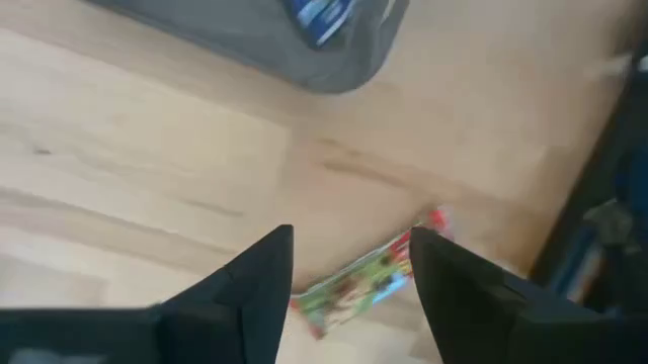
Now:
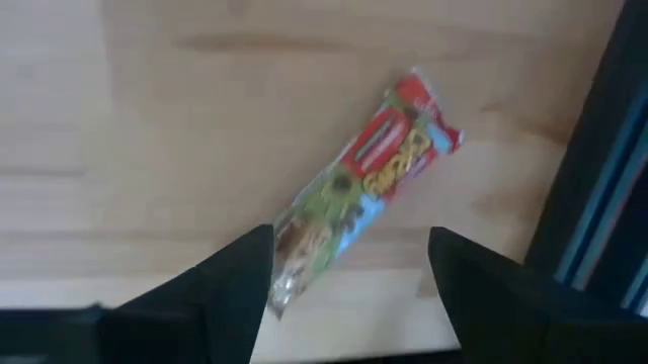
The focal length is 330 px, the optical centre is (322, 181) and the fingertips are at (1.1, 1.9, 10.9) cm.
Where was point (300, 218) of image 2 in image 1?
[357, 275]
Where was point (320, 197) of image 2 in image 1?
[373, 265]
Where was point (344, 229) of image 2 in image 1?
[379, 289]
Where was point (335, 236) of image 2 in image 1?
[374, 292]
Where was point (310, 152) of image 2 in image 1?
[368, 237]
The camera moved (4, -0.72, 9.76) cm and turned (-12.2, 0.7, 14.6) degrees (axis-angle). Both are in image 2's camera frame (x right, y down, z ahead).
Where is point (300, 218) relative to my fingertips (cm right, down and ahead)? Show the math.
In image 1: (357, 275)
Lens distortion: small
Corrected for the turn = (357, 275) rotated by (12.2, -0.7, -14.6) degrees = (365, 192)
Disparity in x = 365 - 300 = 65 px
Pixels from centre = 365 - 322 = 43 px
Depth = (focal length * move right - pixels from centre * move ahead) / disparity = (330 * 4 - 43 * 9.76) / 65 = (1320 - 419.68) / 65 = 900.32 / 65 = 13.9 cm
Right of the camera = (x - centre x) * depth / focal length = (300 - 322) * 13.9 / 330 = -0.9 cm
Down from the camera = (y - centre y) * depth / focal length = (218 - 181) * 13.9 / 330 = 1.6 cm
Offset = (right, down, depth) - fingertips = (-0.9, 1.6, 13.9) - (1.1, 1.9, 10.9) = (-2.0, -0.3, 3.0) cm
Would the fingertips close on that exact spot? no
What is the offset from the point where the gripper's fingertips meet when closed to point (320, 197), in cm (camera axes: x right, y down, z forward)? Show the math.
In image 1: (373, 265)
Lens distortion: small
Corrected for the turn = (373, 265) rotated by (12.2, -0.7, -14.6) degrees = (378, 179)
Disparity in x = 378 - 320 = 58 px
Pixels from centre = 378 - 322 = 56 px
Depth = (focal length * move right - pixels from centre * move ahead) / disparity = (330 * 4 - 56 * 9.76) / 58 = (1320 - 546.56) / 58 = 773.44 / 58 = 13.3 cm
Right of the camera = (x - centre x) * depth / focal length = (320 - 322) * 13.3 / 330 = -0.1 cm
Down from the camera = (y - centre y) * depth / focal length = (197 - 181) * 13.3 / 330 = 0.6 cm
Offset = (right, down, depth) - fingertips = (-0.1, 0.6, 13.3) - (1.1, 1.9, 10.9) = (-1.2, -1.3, 2.4) cm
Would the fingertips close on that exact spot? no
